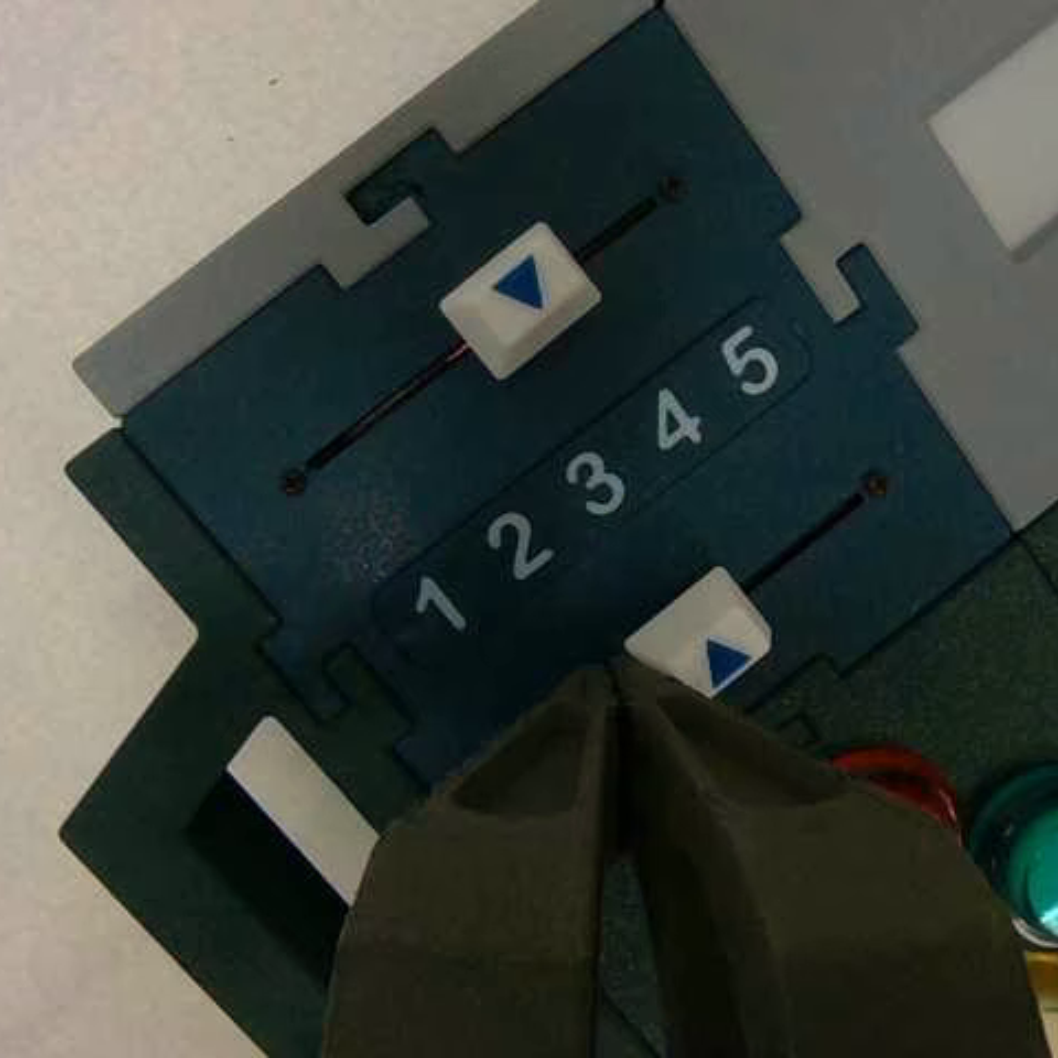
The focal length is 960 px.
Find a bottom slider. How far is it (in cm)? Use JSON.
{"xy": [697, 631], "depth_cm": 14.1}
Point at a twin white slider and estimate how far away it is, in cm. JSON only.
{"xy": [521, 298], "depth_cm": 12.5}
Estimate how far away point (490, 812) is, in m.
0.089
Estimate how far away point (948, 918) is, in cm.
7.0
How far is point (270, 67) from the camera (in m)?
0.212
